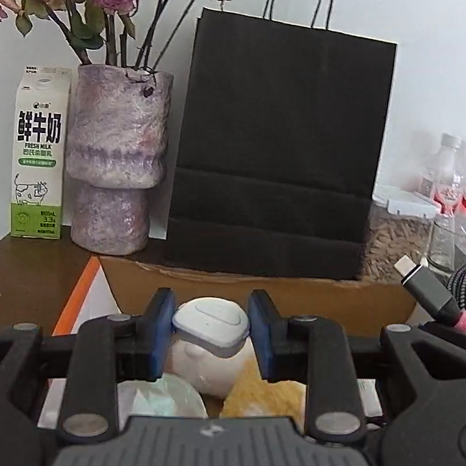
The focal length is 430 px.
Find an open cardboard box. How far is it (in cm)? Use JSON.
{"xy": [338, 297], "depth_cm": 39.8}
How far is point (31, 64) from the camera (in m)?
0.609
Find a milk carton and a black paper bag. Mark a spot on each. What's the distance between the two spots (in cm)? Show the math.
Milk carton: at (38, 159), depth ≈ 54.5 cm
Black paper bag: at (274, 153), depth ≈ 53.4 cm
Difference in the image plane ≈ 31.2 cm
Depth difference = 54.5 - 53.4 = 1.1 cm
Distance = √(difference in the image plane² + depth difference²) = √(31.2² + 1.1²) = 31.2 cm
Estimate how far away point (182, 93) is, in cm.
60.0
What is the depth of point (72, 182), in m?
0.580
